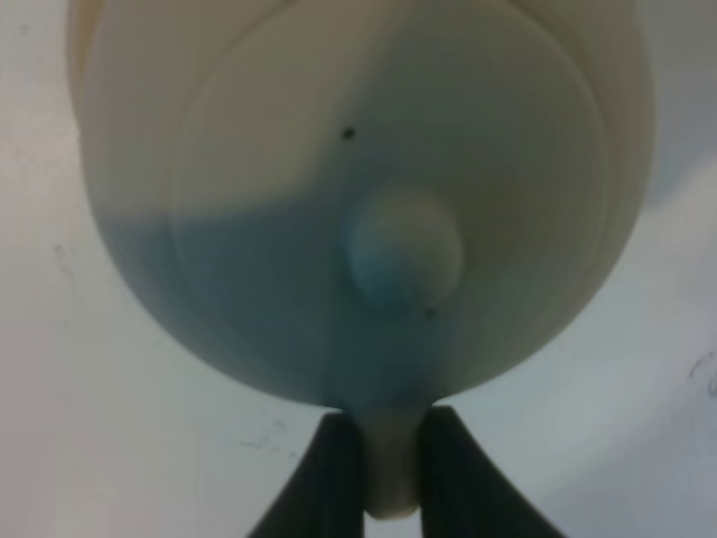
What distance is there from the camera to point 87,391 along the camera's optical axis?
0.186 m

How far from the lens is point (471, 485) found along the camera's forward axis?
8.9 centimetres

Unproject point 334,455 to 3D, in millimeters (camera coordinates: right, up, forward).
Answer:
(-4, -27, 98)

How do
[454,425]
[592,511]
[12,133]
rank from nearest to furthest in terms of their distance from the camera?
[454,425] < [12,133] < [592,511]

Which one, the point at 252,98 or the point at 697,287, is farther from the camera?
the point at 697,287

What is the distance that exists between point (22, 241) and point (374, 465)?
102 millimetres

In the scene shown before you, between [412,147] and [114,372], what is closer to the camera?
[412,147]

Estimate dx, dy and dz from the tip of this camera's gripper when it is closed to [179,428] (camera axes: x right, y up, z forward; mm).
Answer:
(-54, -15, 75)

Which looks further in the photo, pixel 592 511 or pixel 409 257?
pixel 592 511

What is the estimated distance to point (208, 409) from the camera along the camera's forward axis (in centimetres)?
19.3

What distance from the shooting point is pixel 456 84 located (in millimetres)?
112

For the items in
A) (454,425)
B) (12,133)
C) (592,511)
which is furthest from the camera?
(592,511)

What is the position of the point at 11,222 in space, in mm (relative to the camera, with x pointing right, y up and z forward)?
(-81, 11, 159)

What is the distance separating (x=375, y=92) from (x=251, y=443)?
0.125 metres

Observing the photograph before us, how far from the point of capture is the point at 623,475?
0.225 metres

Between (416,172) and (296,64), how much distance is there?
2.6 cm

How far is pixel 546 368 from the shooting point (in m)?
0.199

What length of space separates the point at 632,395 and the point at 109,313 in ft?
0.498

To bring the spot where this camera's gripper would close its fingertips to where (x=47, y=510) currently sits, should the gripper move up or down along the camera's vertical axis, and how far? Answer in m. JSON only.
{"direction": "down", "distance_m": 0.042}

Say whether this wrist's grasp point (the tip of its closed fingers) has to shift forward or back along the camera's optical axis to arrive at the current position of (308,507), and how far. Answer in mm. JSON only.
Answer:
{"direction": "back", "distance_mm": 34}

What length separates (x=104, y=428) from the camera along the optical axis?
19.2 centimetres

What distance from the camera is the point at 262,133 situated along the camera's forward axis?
0.372 feet

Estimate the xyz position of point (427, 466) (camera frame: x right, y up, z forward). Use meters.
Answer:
(0.010, -0.029, 0.102)

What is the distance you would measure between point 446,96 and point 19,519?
18.2 cm

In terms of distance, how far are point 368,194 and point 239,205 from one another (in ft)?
0.074

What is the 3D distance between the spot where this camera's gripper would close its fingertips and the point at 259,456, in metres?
0.092

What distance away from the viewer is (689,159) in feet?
0.558
